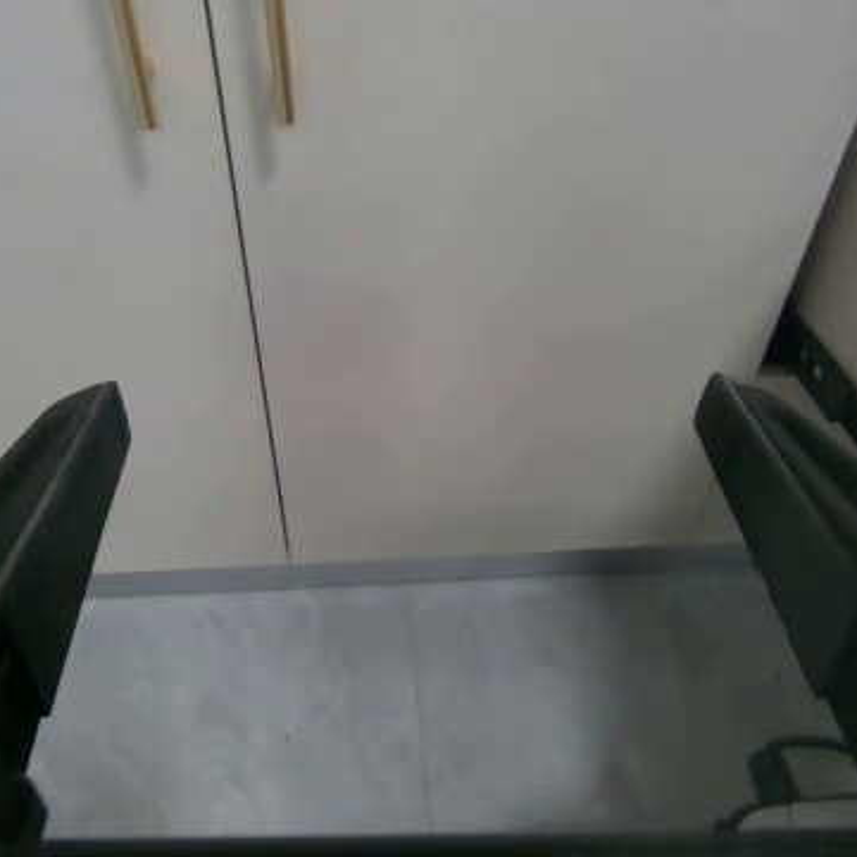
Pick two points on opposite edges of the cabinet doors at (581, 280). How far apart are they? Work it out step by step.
Real size ≈ 39.8 cm
Opposite edges: (255, 280), (789, 280)
Apparent size = 789 - 255 = 534 px
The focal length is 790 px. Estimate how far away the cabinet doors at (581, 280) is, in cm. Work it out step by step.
Distance = focal length × real size / apparent size = 790 × 39.8 / 534 = 58.9 cm
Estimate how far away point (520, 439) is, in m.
0.684
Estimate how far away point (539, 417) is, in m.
0.669
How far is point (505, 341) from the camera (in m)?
0.609
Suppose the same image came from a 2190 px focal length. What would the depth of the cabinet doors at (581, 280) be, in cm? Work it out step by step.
Distance = focal length × real size / apparent size = 2190 × 39.8 / 534 = 163.2 cm
